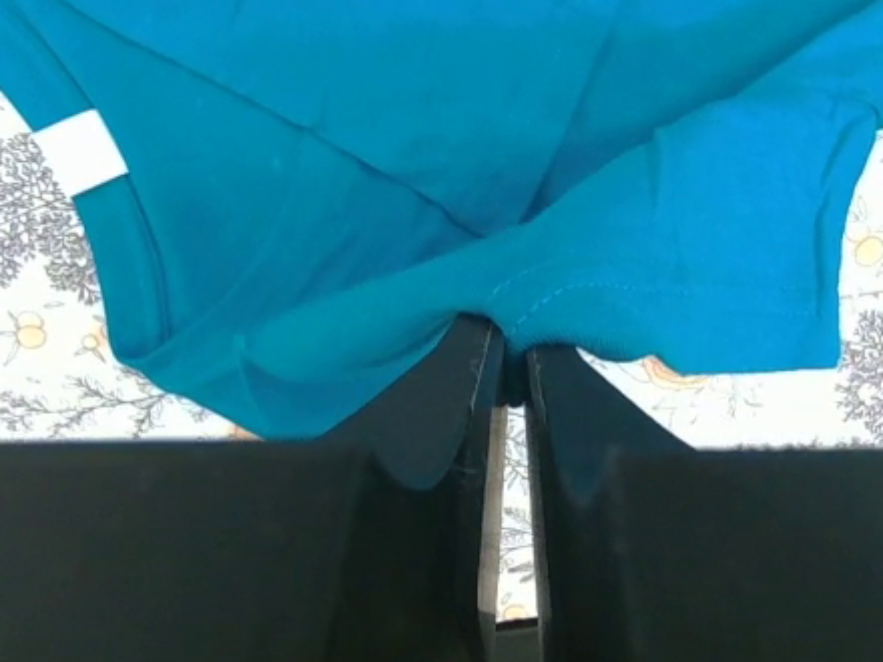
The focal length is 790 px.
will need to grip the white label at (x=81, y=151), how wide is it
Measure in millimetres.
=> 25 mm
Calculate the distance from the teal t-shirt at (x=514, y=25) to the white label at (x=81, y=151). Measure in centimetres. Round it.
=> 16 cm
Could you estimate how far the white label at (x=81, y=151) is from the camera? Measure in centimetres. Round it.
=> 28 cm
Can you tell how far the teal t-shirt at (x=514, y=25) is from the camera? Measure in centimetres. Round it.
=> 28 cm
